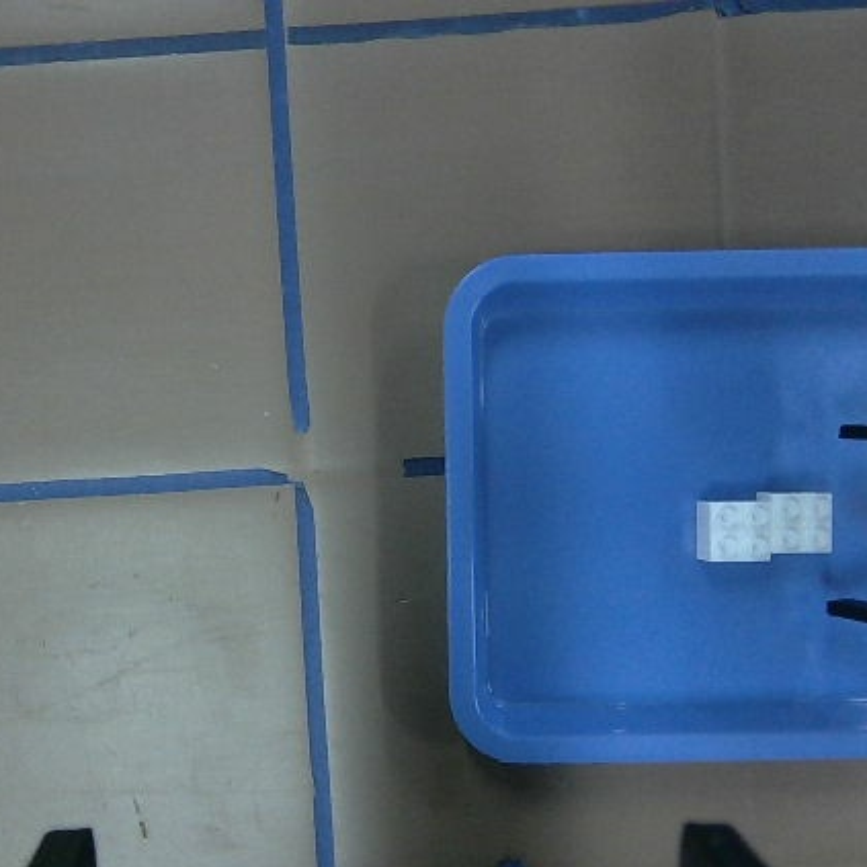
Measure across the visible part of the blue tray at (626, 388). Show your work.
Actual size: about 26.5 cm
Edges: (706, 254), (712, 760)
Size in the image = sqrt((712 - 706)^2 + (760 - 254)^2) = 506 px
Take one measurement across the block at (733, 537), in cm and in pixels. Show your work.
Actual size: about 3.0 cm
Edges: (733, 503), (733, 560)
Size in the image = 560 - 503 = 57 px
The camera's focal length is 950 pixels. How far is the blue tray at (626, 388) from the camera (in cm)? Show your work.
Depth = focal length * actual size / size in the image = 950 * 26.5 / 506 = 49.8 cm
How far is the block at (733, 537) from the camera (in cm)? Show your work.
Depth = focal length * actual size / size in the image = 950 * 3.0 / 57 = 50.0 cm
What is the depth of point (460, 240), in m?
0.523
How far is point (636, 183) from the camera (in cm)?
52.1
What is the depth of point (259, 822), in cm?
53.6
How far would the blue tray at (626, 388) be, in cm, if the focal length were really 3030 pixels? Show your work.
Depth = focal length * actual size / size in the image = 3030 * 26.5 / 506 = 158.7 cm
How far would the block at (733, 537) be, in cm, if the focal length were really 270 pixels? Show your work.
Depth = focal length * actual size / size in the image = 270 * 3.0 / 57 = 14.2 cm
